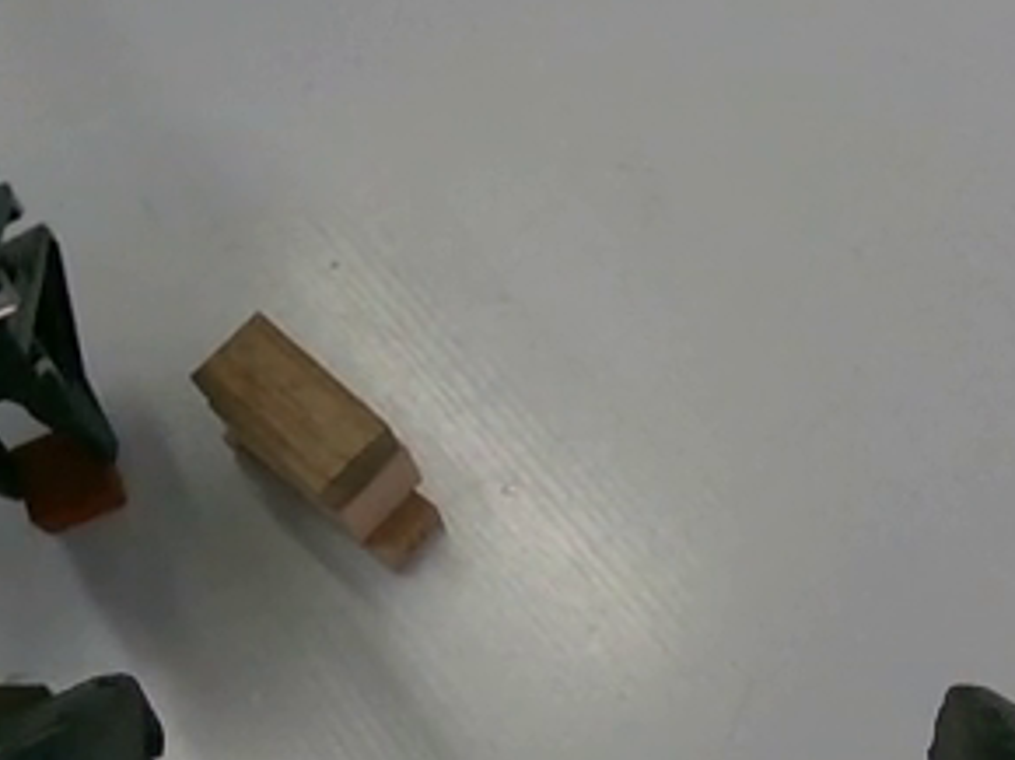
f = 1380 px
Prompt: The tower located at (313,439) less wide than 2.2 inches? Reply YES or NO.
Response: YES

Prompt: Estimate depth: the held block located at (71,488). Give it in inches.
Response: 18.0

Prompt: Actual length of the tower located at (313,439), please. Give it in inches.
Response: 3.5

